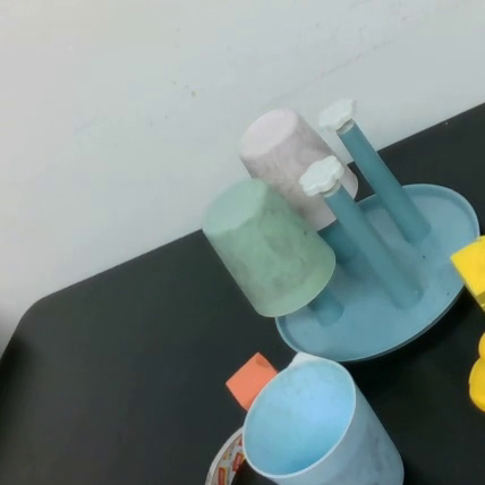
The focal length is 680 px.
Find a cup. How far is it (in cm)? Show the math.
Position in the image: (316, 437)
Edge pixels: (258, 394), (403, 481)
Size in pixels = sqrt((403 - 258)^2 + (481 - 394)^2) = 169 px
Actual size: about 8.9 cm
Distance from the camera = focal length * actual size / size in pixels = 680 * 8.9 / 169 = 35.8 cm
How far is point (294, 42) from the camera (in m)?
0.554
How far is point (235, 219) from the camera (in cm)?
41.6
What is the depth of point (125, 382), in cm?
58.1
